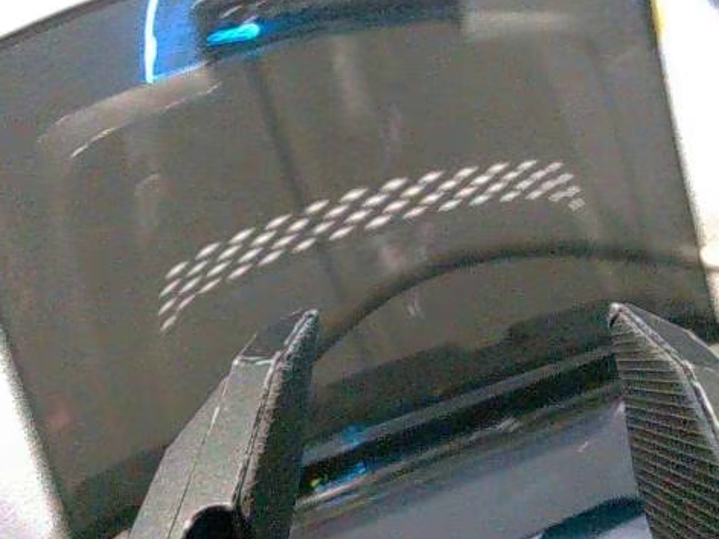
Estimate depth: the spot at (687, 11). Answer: 57.4 centimeters
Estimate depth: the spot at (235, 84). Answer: 33.9 centimeters
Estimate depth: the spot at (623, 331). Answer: 10.6 centimeters
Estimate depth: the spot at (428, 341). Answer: 38.4 centimeters
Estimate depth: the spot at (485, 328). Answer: 39.3 centimeters
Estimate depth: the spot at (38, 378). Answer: 34.7 centimeters
